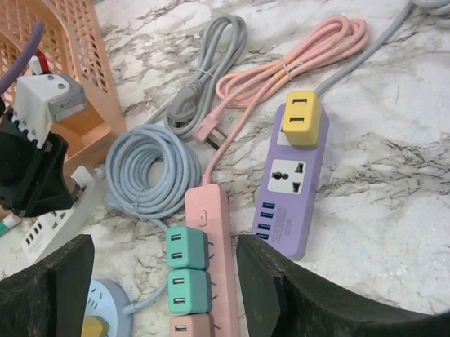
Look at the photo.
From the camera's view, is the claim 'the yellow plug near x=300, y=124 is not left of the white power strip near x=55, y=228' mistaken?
no
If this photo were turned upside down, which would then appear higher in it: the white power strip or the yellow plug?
the white power strip
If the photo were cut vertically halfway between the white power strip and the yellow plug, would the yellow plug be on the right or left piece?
right
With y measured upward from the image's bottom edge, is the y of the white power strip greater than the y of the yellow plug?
no
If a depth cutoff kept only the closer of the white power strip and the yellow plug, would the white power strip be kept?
no
